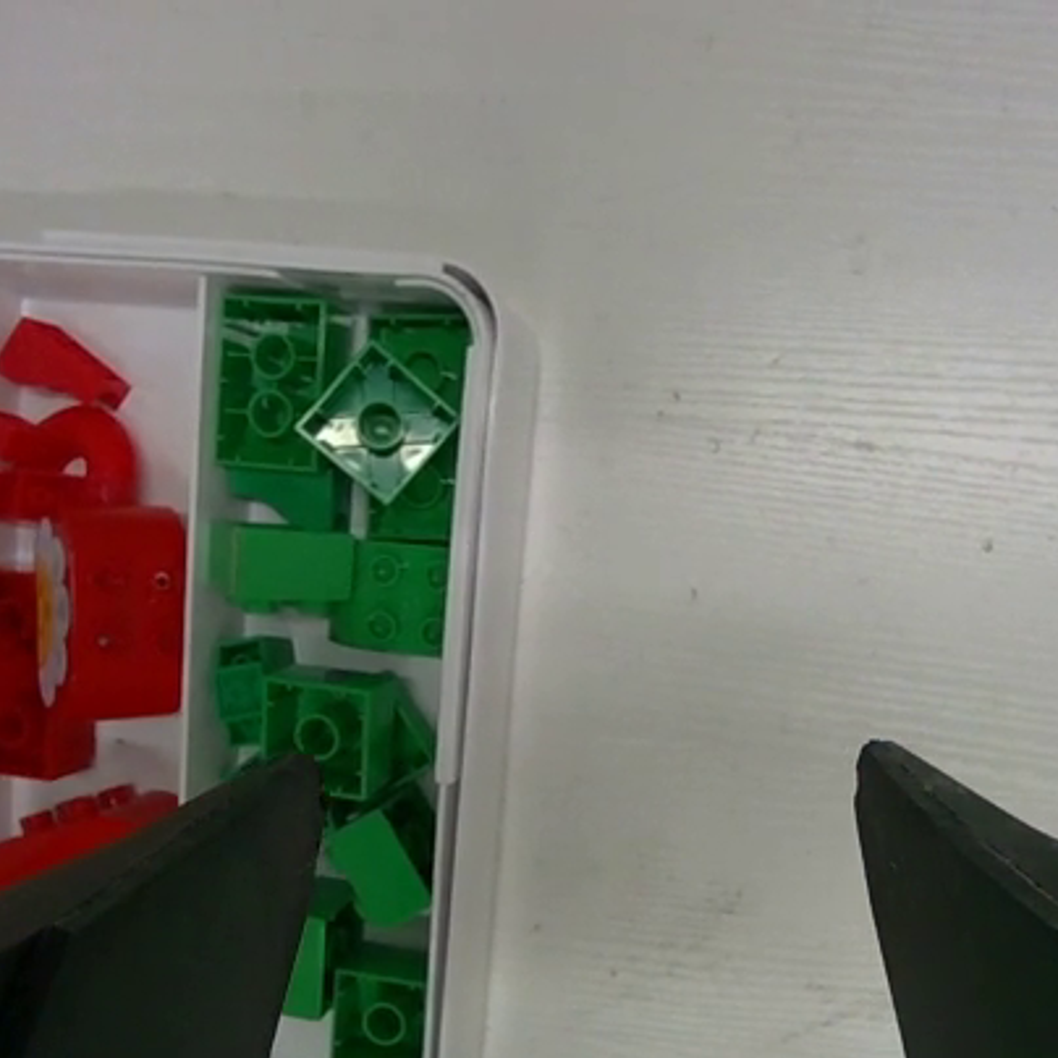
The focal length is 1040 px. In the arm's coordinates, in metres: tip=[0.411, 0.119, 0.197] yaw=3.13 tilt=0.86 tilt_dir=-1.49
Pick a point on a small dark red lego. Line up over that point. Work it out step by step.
Small dark red lego: at (37, 354)
Where the gripper would land: (666, 685)
Offset right in the picture ≈ -0.185 m
Offset up in the picture ≈ 0.101 m
Picture right, in the arm's axes = (cos(yaw), sin(yaw)) = (cos(3.13), sin(3.13)) = (-1.000, 0.012)
Picture up, in the arm's axes = (-sin(yaw), cos(yaw)) = (-0.012, -1.000)
Move = offset right × picture right + offset up × picture up = -0.185 × (-1.000, 0.012) + 0.101 × (-0.012, -1.000) = (0.184, -0.103) m
New position = tip + move = (0.411, 0.119) + (0.184, -0.103) = (0.595, 0.016) m
Distance to move = √(0.184² + (-0.103)²) = 0.211 m
Lined up before moving (within 0.02 m)? 0.211 ≥ 0.02, so no
